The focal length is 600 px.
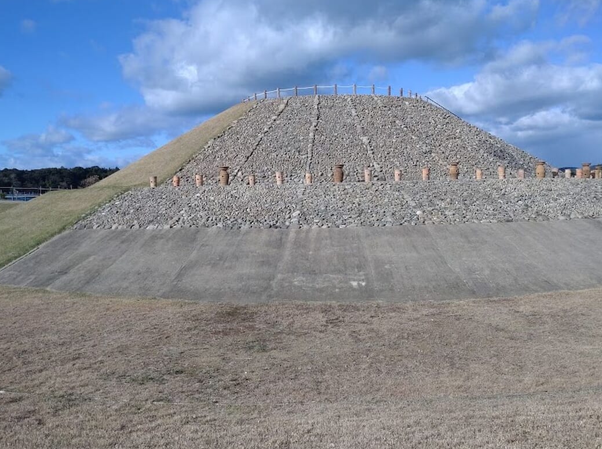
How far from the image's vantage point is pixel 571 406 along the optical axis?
7.46m

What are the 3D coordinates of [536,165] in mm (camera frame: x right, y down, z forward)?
(15251, -3815, 38334)

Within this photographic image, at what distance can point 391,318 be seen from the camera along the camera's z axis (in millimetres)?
15297

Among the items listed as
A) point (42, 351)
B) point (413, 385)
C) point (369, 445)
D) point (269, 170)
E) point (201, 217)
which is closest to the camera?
point (369, 445)

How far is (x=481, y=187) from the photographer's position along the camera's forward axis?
90.5 feet

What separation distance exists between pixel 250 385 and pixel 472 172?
26582mm

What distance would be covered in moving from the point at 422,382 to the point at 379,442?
158 inches

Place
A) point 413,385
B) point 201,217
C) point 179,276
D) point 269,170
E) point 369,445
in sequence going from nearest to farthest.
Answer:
point 369,445, point 413,385, point 179,276, point 201,217, point 269,170

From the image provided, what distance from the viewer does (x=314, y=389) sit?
975 centimetres

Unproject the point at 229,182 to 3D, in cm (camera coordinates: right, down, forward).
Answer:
(-382, -224, 3176)

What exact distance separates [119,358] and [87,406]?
12.0 ft

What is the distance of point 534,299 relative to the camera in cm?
1683

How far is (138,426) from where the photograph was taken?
7.24m

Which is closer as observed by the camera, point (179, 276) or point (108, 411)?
point (108, 411)

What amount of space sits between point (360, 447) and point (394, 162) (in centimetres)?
2929

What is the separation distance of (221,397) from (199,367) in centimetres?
212

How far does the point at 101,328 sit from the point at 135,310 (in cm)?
214

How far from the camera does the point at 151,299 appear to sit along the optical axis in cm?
1822

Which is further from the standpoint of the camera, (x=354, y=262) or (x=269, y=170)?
(x=269, y=170)

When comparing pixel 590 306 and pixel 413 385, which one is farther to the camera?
pixel 590 306

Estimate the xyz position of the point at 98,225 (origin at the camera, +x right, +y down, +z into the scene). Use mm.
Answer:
(-8810, 34, 26117)

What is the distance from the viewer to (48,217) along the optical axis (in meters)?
28.4

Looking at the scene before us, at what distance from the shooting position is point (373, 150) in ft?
118
